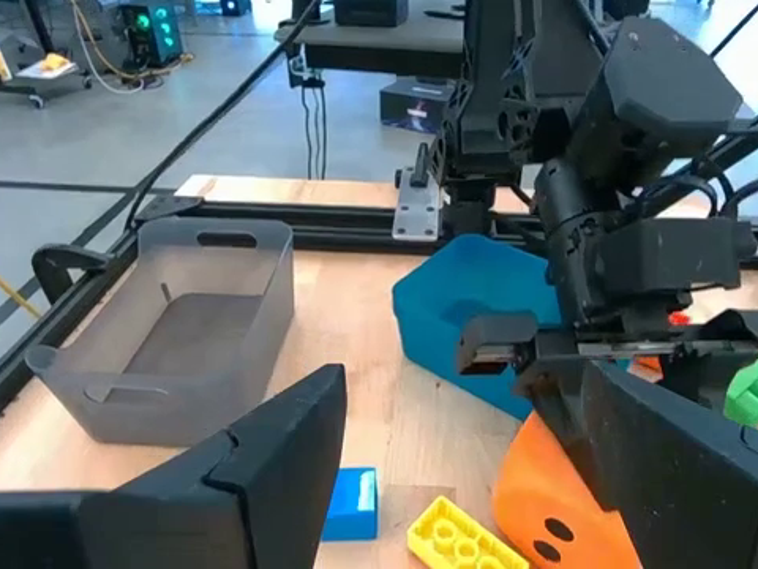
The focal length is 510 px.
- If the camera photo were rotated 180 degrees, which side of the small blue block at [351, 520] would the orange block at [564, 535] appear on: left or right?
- left
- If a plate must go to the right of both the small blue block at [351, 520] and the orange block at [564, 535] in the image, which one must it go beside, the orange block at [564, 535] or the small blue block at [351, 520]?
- the orange block
